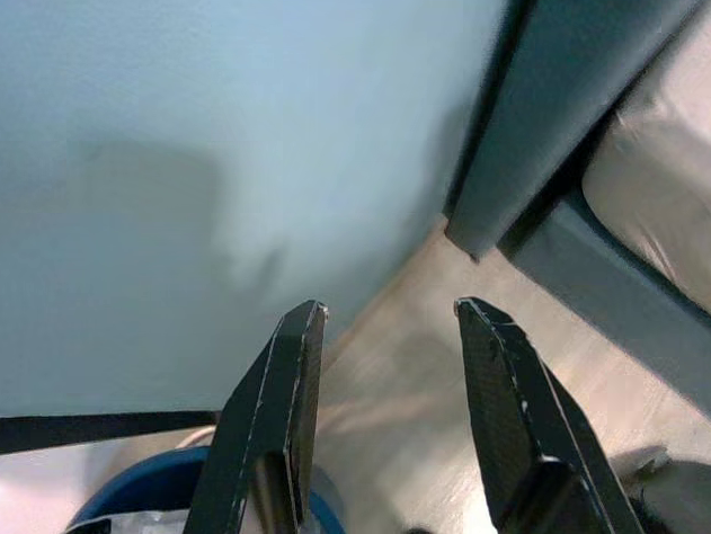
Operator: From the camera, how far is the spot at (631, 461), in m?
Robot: 0.67 m
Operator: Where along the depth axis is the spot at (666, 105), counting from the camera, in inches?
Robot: 16 in
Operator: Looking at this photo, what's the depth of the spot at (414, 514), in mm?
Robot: 658 mm
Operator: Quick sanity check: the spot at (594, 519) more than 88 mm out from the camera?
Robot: No
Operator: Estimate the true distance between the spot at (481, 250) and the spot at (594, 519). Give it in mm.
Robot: 701 mm
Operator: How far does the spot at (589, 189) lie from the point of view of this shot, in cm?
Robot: 52 cm
